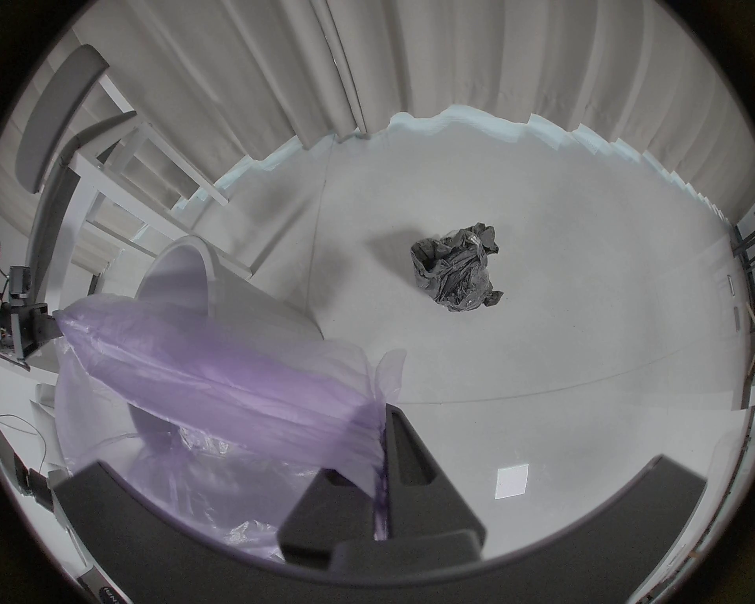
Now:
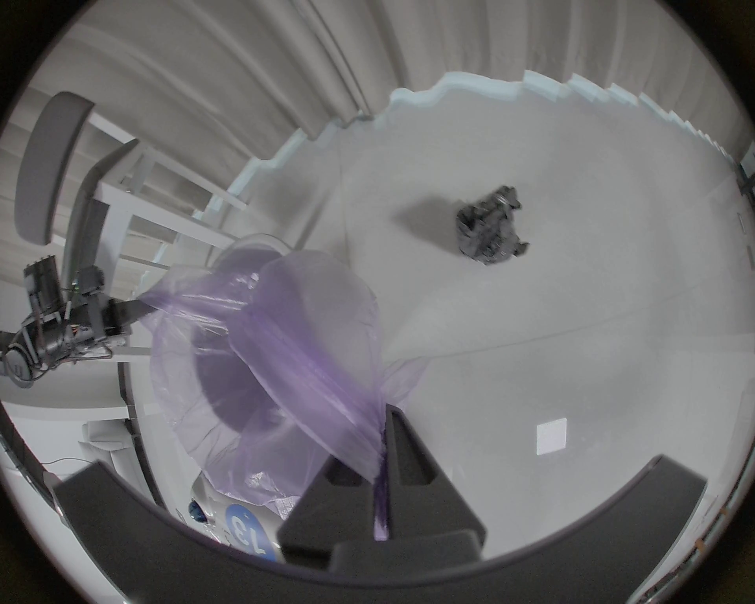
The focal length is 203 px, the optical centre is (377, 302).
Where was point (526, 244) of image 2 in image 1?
[499, 293]
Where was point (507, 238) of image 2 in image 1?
[476, 284]
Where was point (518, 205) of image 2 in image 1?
[495, 249]
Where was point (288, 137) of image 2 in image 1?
[283, 142]
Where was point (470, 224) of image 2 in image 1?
[431, 263]
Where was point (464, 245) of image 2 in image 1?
[423, 286]
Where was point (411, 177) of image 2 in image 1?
[392, 203]
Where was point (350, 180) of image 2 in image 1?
[330, 196]
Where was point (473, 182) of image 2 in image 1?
[455, 219]
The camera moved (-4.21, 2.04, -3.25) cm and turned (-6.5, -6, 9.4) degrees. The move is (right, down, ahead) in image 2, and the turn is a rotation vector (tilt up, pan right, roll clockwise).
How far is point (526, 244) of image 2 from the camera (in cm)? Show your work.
Same point in image 1: (499, 293)
Lens distortion: too large to triangulate
Depth ≈ 25.0 cm
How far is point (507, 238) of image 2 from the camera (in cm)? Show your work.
Same point in image 1: (476, 284)
Lens distortion: too large to triangulate
Depth ≈ 23.3 cm
